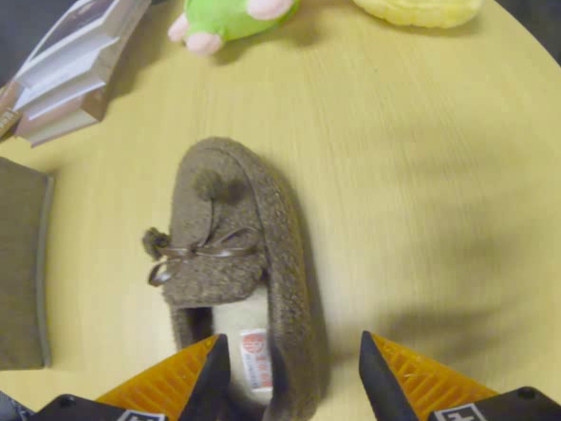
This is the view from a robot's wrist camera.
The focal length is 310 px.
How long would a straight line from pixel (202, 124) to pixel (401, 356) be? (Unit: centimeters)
28.8

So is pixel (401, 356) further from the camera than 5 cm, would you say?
yes

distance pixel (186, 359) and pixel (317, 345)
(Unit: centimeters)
12.1

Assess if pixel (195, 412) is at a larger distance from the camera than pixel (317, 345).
no

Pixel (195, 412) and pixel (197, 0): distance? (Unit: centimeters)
39.2

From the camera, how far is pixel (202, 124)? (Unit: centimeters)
30.3

